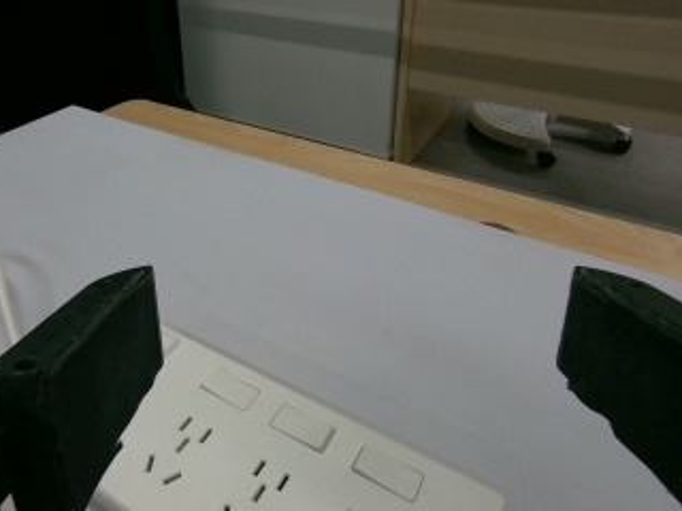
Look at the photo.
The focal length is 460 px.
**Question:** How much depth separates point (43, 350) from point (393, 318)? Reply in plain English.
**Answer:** Point (393, 318) sits 24.6 cm further back.

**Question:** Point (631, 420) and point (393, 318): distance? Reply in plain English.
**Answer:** About 22.9 cm.

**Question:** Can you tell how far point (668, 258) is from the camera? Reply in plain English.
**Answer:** Around 38.5 cm.

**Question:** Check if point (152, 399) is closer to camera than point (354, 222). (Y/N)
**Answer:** Y.

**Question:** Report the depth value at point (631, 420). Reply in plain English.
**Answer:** Looks like 8.0 cm.

